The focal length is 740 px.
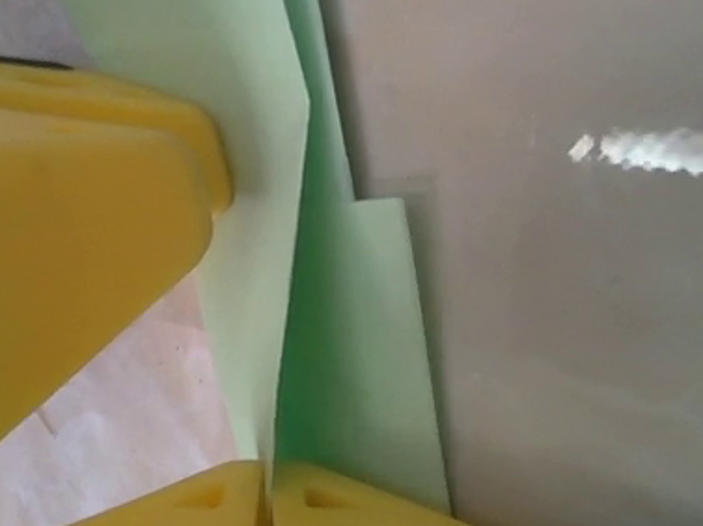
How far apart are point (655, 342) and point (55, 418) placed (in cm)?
14.6

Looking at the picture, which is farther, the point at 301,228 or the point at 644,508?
the point at 301,228

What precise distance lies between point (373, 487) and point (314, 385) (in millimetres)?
18

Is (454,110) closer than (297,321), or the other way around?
(454,110)

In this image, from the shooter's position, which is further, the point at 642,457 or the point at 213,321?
the point at 213,321

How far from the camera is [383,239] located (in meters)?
0.09

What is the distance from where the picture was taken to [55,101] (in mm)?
91

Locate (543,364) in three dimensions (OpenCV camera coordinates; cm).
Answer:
(1.8, 1.0, 7.3)

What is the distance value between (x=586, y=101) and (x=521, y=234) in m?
0.01

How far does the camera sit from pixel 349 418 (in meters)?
0.09

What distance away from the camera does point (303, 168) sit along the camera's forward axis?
92 millimetres

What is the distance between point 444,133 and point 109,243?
37 mm

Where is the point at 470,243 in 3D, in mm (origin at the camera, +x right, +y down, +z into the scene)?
(12, -2, 77)

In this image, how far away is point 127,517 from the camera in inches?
2.88

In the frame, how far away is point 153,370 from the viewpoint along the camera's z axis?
5.15 inches

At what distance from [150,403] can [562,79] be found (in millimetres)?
96

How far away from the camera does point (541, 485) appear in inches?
2.96

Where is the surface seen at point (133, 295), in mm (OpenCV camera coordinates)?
(-23, 4, 77)

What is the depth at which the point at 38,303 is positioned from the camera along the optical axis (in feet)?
0.21

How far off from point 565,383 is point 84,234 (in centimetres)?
4.8

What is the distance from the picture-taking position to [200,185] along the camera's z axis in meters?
0.09
